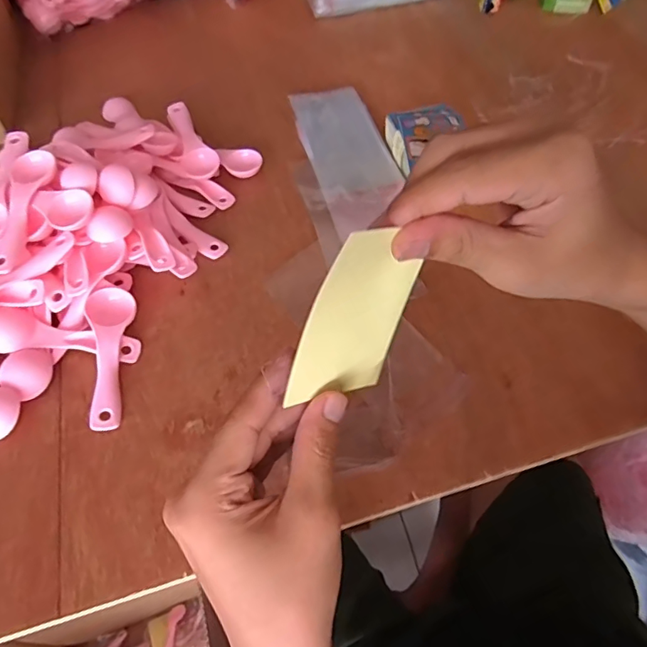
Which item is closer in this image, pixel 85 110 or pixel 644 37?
pixel 85 110

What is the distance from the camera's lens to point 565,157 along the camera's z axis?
0.192 m

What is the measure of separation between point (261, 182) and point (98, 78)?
1.025 ft

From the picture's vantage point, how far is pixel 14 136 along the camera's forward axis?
1.454ft

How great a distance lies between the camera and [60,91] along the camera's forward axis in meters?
0.624

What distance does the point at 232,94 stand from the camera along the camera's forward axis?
0.603 meters

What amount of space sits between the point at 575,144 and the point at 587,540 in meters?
0.488

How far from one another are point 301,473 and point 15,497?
22.7 cm

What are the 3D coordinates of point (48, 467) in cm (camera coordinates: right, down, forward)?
(-18.9, 9.9, 33.9)

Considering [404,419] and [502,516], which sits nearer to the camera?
[404,419]

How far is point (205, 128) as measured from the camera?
1.881 ft

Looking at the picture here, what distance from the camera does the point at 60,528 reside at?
31.6 cm

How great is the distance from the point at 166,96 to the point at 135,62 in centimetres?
9.3

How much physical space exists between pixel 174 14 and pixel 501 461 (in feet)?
2.519

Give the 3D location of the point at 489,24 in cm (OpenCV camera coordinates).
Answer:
(23.4, -42.1, 69.5)

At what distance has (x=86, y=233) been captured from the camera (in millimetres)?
406

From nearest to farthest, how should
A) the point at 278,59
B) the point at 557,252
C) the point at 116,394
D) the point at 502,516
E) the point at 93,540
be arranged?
1. the point at 557,252
2. the point at 93,540
3. the point at 116,394
4. the point at 502,516
5. the point at 278,59

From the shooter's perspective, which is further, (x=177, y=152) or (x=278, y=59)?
(x=278, y=59)

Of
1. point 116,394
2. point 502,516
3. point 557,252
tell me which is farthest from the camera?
point 502,516

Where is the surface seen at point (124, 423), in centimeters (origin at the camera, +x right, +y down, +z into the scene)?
(-14.4, 7.2, 35.7)

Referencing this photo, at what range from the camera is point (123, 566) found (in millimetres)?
304

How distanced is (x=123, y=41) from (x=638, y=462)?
2.932 ft

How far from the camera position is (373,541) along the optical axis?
3.812 ft
